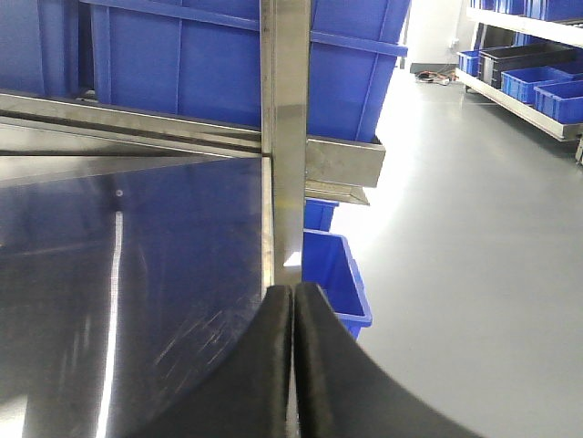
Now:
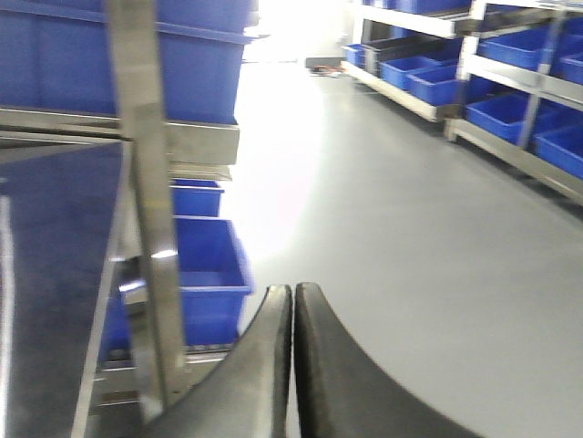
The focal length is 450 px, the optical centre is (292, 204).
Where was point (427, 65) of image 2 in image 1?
[556, 77]
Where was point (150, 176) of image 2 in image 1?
[284, 195]
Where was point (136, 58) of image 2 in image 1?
[287, 69]
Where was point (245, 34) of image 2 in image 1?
[399, 44]
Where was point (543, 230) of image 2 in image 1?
out of view
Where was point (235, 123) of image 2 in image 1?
[378, 142]
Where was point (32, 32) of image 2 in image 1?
[181, 37]
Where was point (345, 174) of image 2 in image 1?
[455, 192]
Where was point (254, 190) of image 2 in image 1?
hidden
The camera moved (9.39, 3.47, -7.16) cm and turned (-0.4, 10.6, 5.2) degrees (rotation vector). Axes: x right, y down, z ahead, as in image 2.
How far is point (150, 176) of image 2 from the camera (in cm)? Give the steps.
In image 1: (284, 195)
Lens distortion: small
Corrected for the turn = (284, 195) rotated by (0.4, -10.6, -5.2) degrees = (199, 196)
Disparity in x = 199 - 150 = 49 px
Pixels from centre = 199 - 292 = -93 px
Depth = (focal length × move right - pixels from centre × move ahead) / disparity = (450 × 9.39 - (-93) × (-7.16)) / 49 = (4225.5 - 665.88) / 49 = 3559.62 / 49 = 72.6 cm
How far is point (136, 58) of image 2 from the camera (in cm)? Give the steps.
In image 1: (287, 69)
Lens distortion: small
Corrected for the turn = (287, 69) rotated by (0.4, -10.6, -5.2) degrees = (190, 67)
Disparity in x = 190 - 136 = 54 px
Pixels from centre = 190 - 292 = -102 px
Depth = (focal length × move right - pixels from centre × move ahead) / disparity = (450 × 9.39 - (-102) × (-7.16)) / 54 = (4225.5 - 730.32) / 54 = 3495.18 / 54 = 64.7 cm
